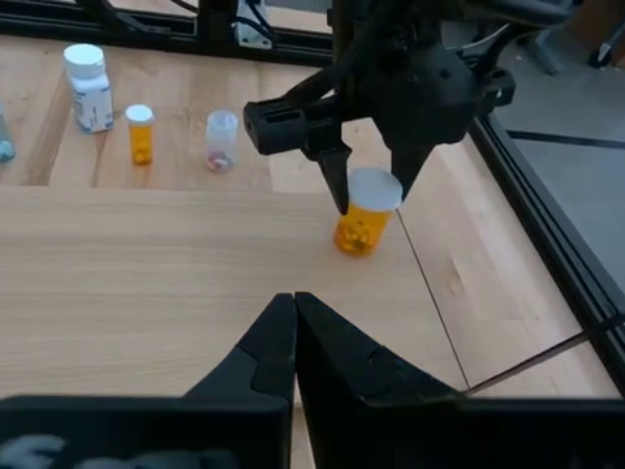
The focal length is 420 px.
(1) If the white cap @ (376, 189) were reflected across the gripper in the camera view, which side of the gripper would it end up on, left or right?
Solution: Left.
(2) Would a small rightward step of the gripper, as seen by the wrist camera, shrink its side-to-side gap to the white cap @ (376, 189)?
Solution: Yes.
